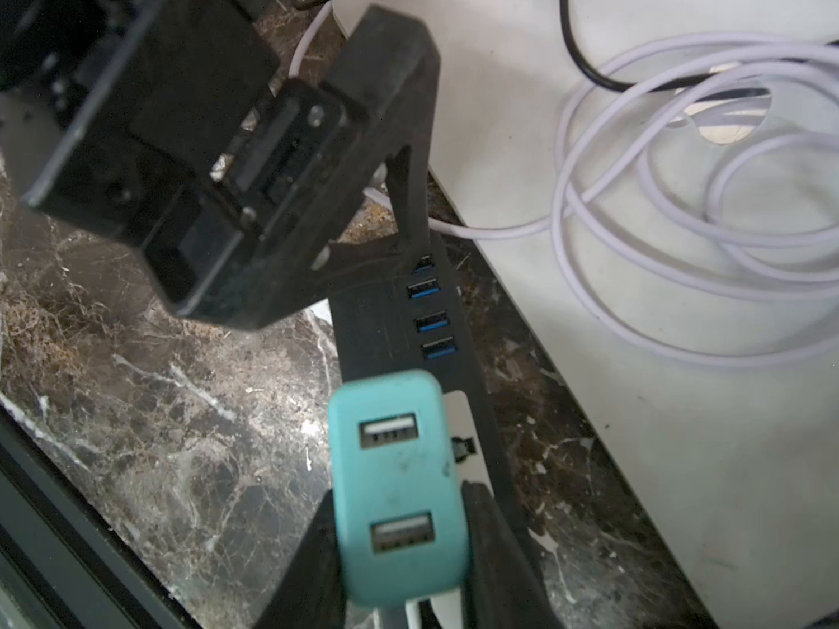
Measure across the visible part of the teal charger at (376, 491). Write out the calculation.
True span: about 2.4 cm
Edge pixels: (333, 498), (456, 479)
Span in the image = sqrt((456 - 333)^2 + (498 - 479)^2) = 124 px
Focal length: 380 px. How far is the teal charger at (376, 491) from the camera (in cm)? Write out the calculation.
Distance from the camera = focal length * true span / span in the image = 380 * 2.4 / 124 = 7.4 cm
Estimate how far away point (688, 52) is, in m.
0.152
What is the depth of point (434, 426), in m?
0.077
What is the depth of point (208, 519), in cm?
18.6
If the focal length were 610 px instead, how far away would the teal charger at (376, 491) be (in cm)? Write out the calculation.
Distance from the camera = focal length * true span / span in the image = 610 * 2.4 / 124 = 11.8 cm
